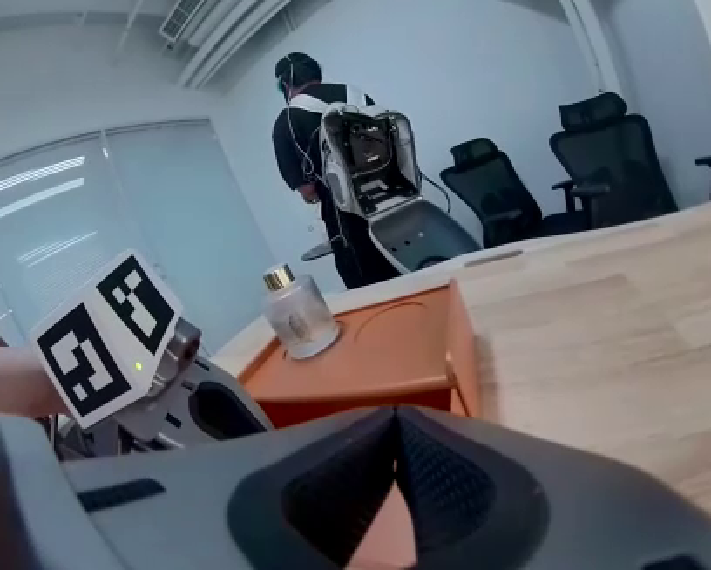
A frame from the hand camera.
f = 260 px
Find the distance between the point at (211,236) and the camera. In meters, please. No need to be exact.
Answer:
2.21 meters
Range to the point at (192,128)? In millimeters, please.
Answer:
2101 millimeters
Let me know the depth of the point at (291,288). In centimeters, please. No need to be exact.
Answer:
28 centimeters
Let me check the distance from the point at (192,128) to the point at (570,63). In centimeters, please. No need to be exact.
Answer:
310 centimeters
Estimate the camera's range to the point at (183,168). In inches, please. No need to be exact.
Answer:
81 inches
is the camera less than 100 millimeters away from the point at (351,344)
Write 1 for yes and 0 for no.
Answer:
0
